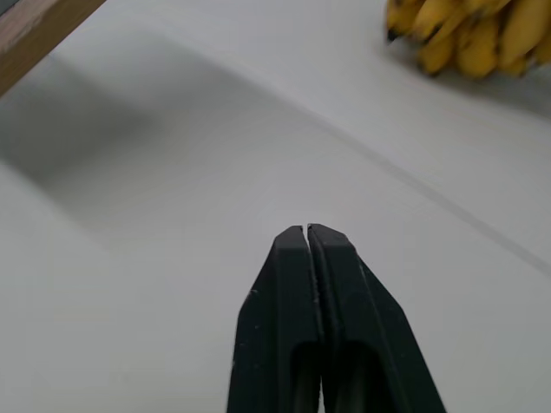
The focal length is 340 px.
Checking: how far is the spot at (361,274) from my camera right now? Give it in centimeters. Digits only. Answer: 6.8
Estimate the distance between the camera and the spot at (319,273). Give it in centimeters. Digits only. Answer: 7.2
camera to the spot at (312,290) distance pls
Give it in centimeters. Digits only. Answer: 6.7
distance from the spot at (488,241) to the spot at (319,273)? Give it in centimeters. Digits only. Answer: 18.6
